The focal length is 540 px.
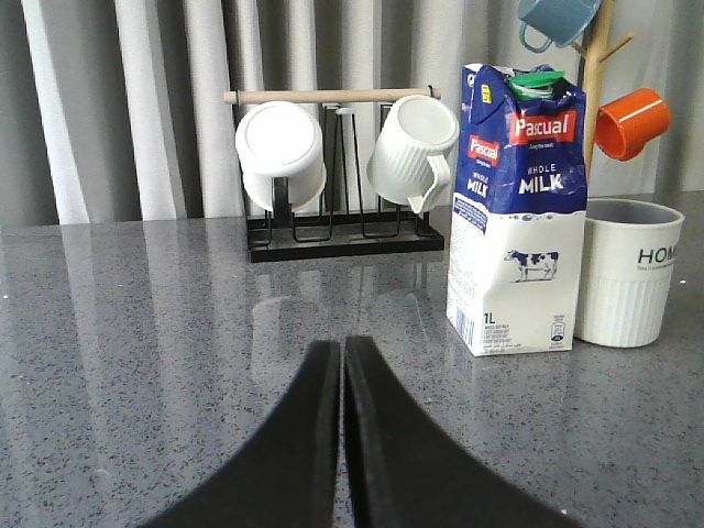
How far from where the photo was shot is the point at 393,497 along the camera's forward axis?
0.06m

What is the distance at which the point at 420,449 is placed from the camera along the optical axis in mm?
72

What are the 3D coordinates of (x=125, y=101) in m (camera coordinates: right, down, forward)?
(-0.302, -0.184, 0.723)

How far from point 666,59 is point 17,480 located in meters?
0.92

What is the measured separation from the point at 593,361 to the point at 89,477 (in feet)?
1.07

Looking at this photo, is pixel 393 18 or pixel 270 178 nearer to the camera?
pixel 270 178

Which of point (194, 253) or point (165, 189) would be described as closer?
point (194, 253)

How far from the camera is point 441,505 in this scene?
0.201 ft

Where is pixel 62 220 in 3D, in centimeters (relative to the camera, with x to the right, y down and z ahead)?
(-39.1, -2.6, 73.1)

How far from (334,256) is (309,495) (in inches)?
20.95

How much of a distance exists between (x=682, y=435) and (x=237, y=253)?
446 millimetres

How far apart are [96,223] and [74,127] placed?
12.7cm

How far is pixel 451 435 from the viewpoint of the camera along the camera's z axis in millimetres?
311

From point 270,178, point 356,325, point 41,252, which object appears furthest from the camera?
point 41,252

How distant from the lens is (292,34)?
27.30 inches

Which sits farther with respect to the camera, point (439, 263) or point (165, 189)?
point (165, 189)

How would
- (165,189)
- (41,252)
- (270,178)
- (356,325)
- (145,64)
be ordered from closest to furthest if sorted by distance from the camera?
(356,325) < (270,178) < (41,252) < (145,64) < (165,189)

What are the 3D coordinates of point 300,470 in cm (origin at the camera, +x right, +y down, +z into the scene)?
(-0.7, 2.9, 6.9)

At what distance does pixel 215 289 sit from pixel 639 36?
0.70m

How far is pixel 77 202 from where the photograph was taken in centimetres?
71.7

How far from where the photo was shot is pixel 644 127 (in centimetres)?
67.4

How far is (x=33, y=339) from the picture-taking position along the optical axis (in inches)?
16.72

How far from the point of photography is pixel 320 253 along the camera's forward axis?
59.4 cm
